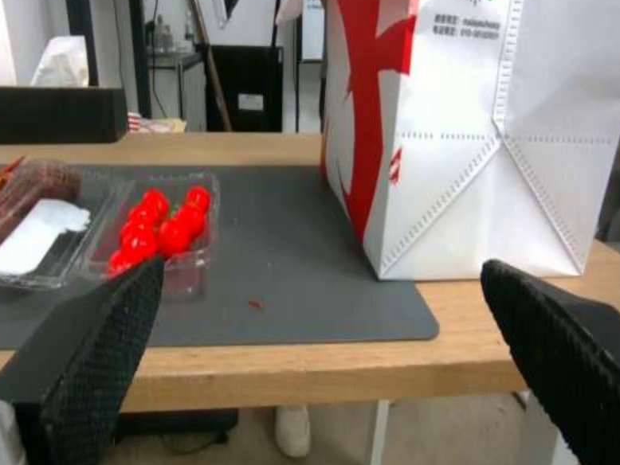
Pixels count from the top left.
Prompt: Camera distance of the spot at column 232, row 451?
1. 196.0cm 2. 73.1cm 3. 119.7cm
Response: 3. 119.7cm

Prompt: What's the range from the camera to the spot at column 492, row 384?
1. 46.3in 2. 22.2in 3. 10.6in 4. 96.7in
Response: 3. 10.6in

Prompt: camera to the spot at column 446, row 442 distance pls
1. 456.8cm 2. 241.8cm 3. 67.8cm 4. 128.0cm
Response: 4. 128.0cm

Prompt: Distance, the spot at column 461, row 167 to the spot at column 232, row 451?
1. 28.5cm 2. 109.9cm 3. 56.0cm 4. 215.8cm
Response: 2. 109.9cm

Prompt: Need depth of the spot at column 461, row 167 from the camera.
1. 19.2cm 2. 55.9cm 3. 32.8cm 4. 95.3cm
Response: 3. 32.8cm

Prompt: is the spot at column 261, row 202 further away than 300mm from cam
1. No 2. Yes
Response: 2. Yes

